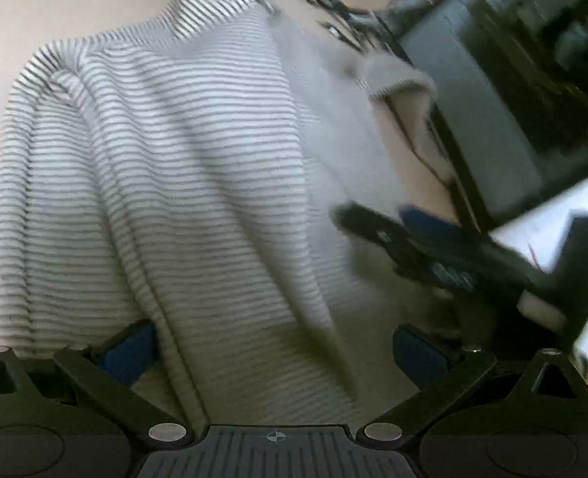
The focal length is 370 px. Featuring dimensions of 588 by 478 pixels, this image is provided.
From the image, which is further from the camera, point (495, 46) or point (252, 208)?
point (495, 46)

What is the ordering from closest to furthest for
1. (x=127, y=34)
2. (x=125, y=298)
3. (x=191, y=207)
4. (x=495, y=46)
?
(x=125, y=298) → (x=191, y=207) → (x=127, y=34) → (x=495, y=46)

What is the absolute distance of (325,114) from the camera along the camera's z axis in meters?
0.301

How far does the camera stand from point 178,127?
0.551 ft

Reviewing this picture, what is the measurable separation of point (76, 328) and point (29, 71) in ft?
0.437

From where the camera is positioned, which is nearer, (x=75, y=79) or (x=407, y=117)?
(x=75, y=79)

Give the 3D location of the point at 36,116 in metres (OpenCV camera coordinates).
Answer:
(-0.122, -0.059, 0.138)

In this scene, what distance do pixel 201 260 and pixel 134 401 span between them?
0.092 m

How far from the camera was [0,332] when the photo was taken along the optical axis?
0.098 metres

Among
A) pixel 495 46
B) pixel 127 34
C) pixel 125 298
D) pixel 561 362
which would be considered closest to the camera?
pixel 561 362

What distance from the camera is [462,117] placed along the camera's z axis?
438mm

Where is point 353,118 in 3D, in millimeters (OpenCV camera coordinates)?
(57, -113, 332)

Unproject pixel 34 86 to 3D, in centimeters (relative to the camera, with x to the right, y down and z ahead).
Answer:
(-13.0, -7.8, 14.1)

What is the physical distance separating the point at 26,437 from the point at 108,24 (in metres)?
0.247

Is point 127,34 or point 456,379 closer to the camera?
point 456,379

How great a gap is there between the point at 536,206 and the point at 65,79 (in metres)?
0.444

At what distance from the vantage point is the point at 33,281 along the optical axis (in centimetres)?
11.4

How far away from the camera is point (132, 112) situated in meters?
0.159

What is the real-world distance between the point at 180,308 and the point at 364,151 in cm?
22.9

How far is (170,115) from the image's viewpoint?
167 mm

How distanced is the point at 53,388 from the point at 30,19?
21.9cm

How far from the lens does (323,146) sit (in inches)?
10.87

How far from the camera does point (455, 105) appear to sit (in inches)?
17.57
